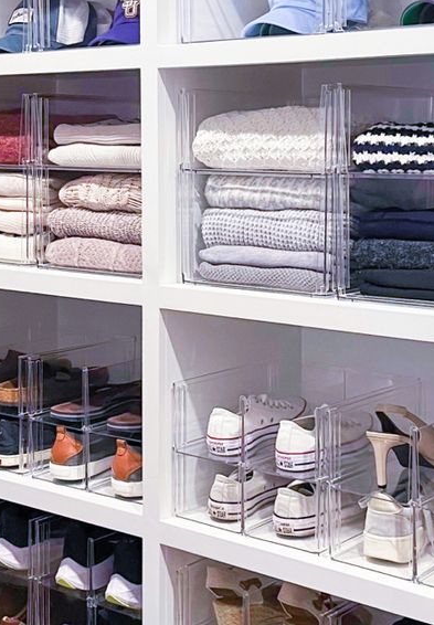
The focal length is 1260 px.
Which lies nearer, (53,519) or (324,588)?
(324,588)

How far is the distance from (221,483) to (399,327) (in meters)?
0.45

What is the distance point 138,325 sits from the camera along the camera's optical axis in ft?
8.50

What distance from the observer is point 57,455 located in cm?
223

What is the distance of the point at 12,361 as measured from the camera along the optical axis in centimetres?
245

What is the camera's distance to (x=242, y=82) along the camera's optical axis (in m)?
2.12

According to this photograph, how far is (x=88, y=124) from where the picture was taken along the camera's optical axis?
2249mm

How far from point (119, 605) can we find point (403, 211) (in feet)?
2.86

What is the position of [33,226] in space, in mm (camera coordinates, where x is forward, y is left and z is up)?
(2266, 329, 153)

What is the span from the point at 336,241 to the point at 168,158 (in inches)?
12.6

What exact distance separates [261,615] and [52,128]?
0.95 meters

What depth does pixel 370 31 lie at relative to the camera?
67.4 inches

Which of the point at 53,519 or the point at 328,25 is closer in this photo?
the point at 328,25

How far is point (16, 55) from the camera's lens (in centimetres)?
219

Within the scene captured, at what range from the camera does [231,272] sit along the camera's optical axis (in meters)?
1.97

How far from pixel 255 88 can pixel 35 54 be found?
14.9 inches

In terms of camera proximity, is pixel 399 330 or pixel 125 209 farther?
pixel 125 209

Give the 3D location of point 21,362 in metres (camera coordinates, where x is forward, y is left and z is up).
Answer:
(2.33, 0.36, -0.09)

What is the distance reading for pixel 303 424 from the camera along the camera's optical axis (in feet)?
6.64

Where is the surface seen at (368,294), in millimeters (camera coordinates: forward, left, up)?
(1834, -219, 26)

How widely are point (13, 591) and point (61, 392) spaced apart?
429 millimetres
